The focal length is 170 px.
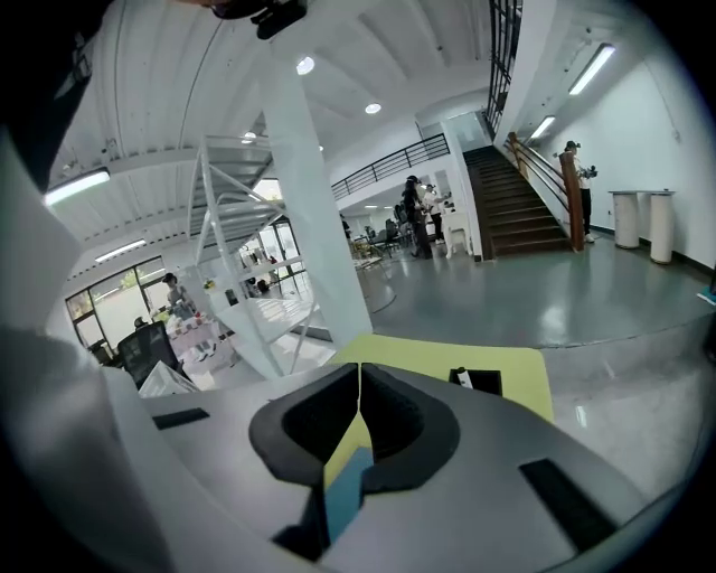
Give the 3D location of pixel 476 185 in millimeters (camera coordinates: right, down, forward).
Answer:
(1535, -1276, 1794)

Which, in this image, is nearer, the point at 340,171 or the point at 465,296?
the point at 465,296

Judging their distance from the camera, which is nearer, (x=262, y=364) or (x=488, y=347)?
(x=488, y=347)

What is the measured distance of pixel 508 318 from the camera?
98.7 centimetres

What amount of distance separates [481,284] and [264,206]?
6.770ft

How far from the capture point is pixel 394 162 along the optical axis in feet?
15.993

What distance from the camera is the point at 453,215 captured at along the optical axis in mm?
2576

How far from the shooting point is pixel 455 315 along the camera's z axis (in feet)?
4.160

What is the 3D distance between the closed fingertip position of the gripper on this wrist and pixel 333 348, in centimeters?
146.7

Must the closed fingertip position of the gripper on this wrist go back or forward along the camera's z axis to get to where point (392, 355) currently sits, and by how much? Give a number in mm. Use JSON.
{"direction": "forward", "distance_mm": 386}

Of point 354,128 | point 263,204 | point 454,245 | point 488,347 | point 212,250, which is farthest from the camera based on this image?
point 354,128

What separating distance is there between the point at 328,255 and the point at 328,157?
257.72 inches

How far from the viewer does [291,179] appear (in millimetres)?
893

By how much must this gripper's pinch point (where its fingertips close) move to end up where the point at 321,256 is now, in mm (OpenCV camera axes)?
(-217, -203, 881)

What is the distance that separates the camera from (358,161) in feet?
17.285

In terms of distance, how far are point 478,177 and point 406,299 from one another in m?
1.889

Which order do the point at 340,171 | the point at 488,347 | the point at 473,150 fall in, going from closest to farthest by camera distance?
the point at 488,347 → the point at 473,150 → the point at 340,171

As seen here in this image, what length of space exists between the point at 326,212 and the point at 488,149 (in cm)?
557.0

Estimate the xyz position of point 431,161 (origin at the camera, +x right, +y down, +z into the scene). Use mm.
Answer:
(2167, -3629, 4257)

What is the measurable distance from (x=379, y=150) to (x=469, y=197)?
4498 mm

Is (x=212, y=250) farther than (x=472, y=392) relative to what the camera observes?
Yes

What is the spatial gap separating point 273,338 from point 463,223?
10.171 ft

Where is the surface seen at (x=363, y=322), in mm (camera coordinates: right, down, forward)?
(28, 304, 1239)

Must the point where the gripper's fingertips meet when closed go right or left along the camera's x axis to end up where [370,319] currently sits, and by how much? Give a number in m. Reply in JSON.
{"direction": "right", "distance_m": 0.121}

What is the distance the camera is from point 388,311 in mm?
1676

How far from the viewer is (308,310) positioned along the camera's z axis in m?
1.246

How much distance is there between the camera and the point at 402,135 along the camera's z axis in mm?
4366
